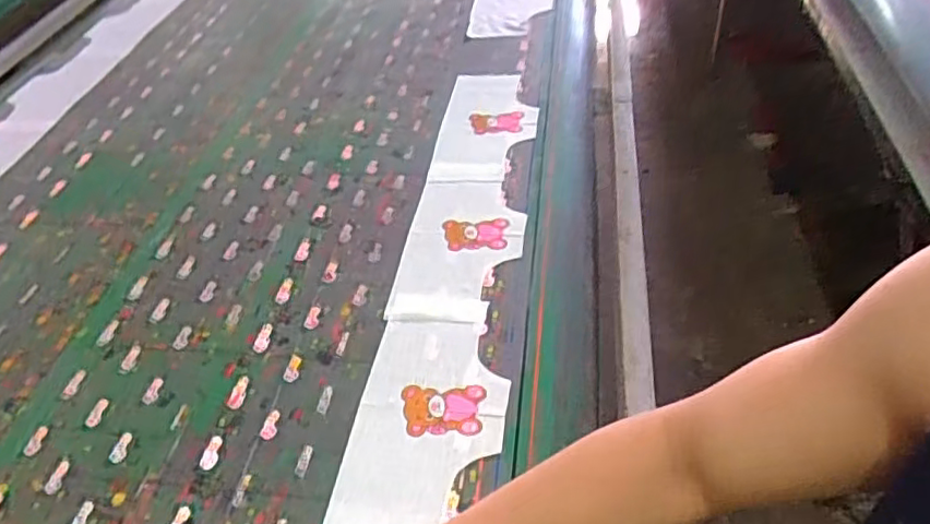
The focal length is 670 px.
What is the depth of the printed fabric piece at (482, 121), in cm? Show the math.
Edge pixels: (438, 130), (536, 130)
Actual span ≈ 15.5 cm
Apparent span = 536 − 438 = 98 px
Distance = focal length × actual span ÷ apparent span = 670 × 15.5 ÷ 98 = 106.0 cm
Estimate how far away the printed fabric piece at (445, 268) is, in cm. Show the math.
Edge pixels: (499, 184), (385, 318)
Actual span ≈ 22.7 cm
Apparent span = √((499 − 385)² + (318 − 184)²) = 176 px
Distance = focal length × actual span ÷ apparent span = 670 × 22.7 ÷ 176 = 86.4 cm
